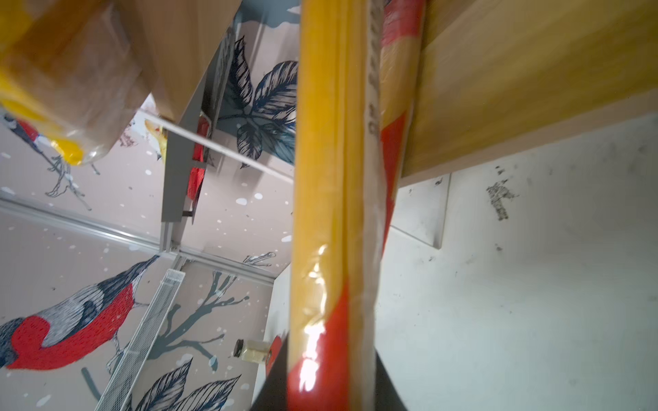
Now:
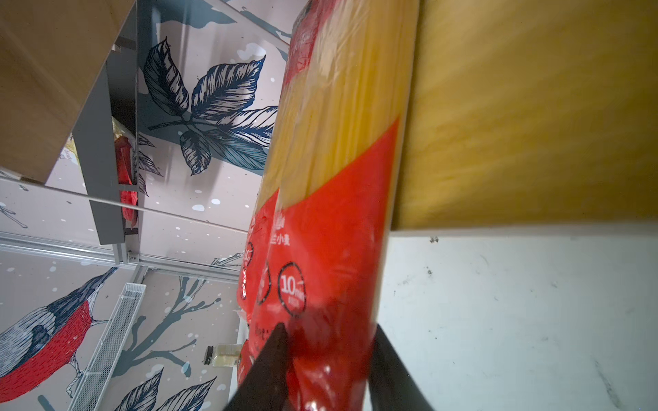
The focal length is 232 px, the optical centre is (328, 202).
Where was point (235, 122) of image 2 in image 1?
[290, 117]
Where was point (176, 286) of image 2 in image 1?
[209, 279]
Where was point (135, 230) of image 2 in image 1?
[190, 213]
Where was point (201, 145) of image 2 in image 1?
[255, 138]
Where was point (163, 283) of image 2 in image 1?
[198, 275]
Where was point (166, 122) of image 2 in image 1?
[228, 115]
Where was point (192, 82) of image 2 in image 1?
[258, 77]
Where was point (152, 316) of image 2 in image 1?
[186, 306]
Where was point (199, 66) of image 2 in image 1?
[267, 63]
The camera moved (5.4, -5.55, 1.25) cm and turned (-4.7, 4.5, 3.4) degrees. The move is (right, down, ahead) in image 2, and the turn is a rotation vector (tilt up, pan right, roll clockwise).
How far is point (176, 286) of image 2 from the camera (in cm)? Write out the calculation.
Same point in image 1: (209, 279)
Lens distortion: small
Corrected for the turn = (209, 279) rotated by (4.7, -4.5, -3.4) degrees = (193, 269)
Shift in x = 193 - 176 = 17 px
Pixels from centre = 193 - 328 = -135 px
Depth = (focal length * move right - pixels from centre * move ahead) / shift = (232 * 5.4 - (-135) * 1.25) / 17 = (1252.8 - (-168.75)) / 17 = 1421.55 / 17 = 83.6 cm
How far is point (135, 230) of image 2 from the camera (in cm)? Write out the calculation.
Same point in image 1: (190, 213)
Lens distortion: small
Corrected for the turn = (190, 213) rotated by (4.7, -4.5, -3.4) degrees = (165, 203)
Shift in x = 165 - 135 = 30 px
Pixels from centre = 165 - 328 = -163 px
Depth = (focal length * move right - pixels from centre * move ahead) / shift = (232 * 5.4 - (-163) * 1.25) / 30 = (1252.8 - (-203.75)) / 30 = 1456.55 / 30 = 48.6 cm
